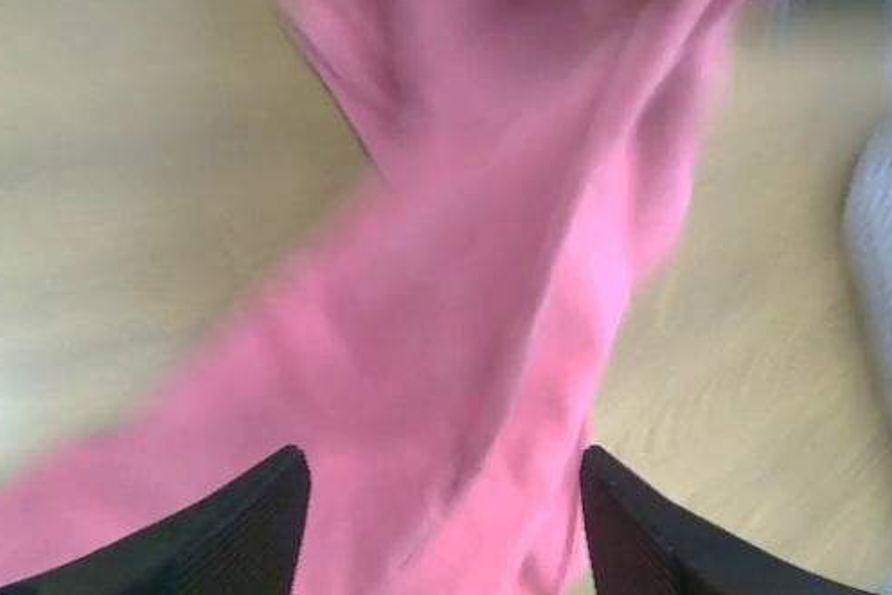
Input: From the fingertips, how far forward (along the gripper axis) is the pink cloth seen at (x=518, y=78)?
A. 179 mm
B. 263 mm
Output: B
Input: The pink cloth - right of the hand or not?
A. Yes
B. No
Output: A
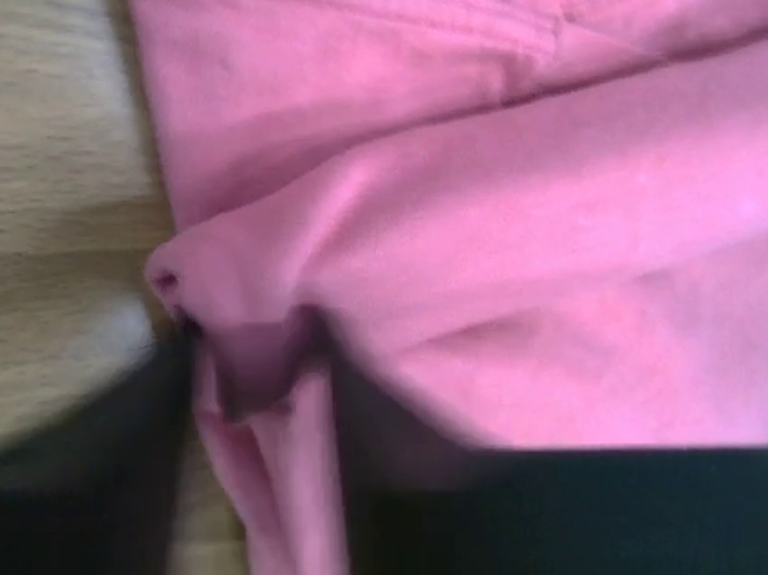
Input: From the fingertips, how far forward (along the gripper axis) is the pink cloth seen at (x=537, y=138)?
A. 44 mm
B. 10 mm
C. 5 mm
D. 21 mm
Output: A
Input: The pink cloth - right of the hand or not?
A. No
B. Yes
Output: B
